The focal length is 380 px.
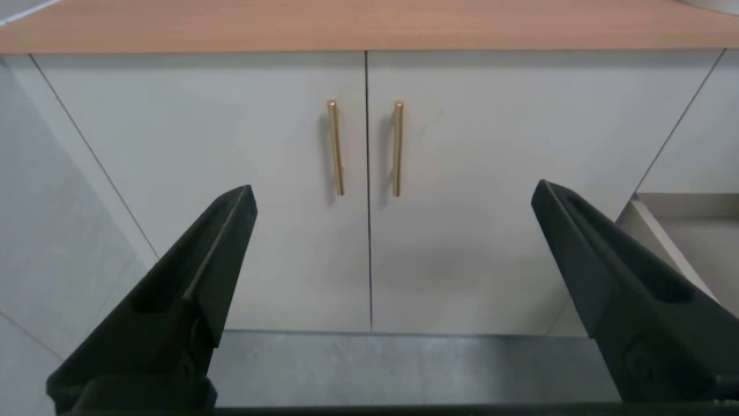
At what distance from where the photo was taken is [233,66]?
0.423m

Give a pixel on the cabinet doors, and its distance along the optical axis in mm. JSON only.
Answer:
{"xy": [375, 173], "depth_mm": 530}

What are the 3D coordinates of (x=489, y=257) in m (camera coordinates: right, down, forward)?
(0.218, 0.081, 0.659)

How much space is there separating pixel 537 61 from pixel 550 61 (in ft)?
0.047

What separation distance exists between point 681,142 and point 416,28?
39.1 centimetres

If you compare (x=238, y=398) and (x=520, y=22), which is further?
(x=238, y=398)

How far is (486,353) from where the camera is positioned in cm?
92.8

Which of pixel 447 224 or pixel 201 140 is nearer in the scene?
pixel 201 140

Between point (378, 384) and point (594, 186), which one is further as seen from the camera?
point (378, 384)

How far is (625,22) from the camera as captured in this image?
1.267ft

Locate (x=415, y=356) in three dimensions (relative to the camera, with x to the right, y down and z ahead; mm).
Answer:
(123, 362, 926)

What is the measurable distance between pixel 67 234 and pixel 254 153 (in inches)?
12.07

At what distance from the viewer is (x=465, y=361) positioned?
3.004 ft

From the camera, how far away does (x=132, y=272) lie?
676mm

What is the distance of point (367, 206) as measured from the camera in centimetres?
57.9

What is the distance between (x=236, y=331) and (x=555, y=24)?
37.35 inches

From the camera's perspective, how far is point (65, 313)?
21.34 inches

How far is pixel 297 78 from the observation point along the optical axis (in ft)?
1.410
